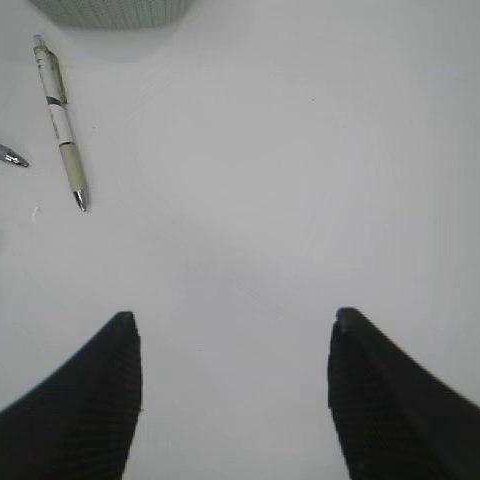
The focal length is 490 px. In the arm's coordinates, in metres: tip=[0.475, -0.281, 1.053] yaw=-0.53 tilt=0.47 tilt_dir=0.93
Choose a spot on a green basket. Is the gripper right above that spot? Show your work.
Green basket: pixel (94, 19)
Going straight down, the gripper lands at: (208, 265)
Gap right in the image ~ -0.088 m
Gap up in the image ~ 0.194 m
Image right, in the arm's axes = (cos(yaw), sin(yaw)) = (cos(-0.53), sin(-0.53)) = (0.863, -0.506)
Image up, in the arm's axes = (-sin(yaw), cos(yaw)) = (0.506, 0.863)
Move = gap right * image right + gap up * image up = -0.088 * (0.863, -0.506) + 0.194 * (0.506, 0.863) = (0.022, 0.212) m
Goal = tip + move = (0.475, -0.281) + (0.022, 0.212) = (0.497, -0.069) m
Length of the move = sqrt(0.022**2 + 0.212**2) = 0.213 m
Lined up (within 0.02 m)? 0.213 >= 0.02, so no
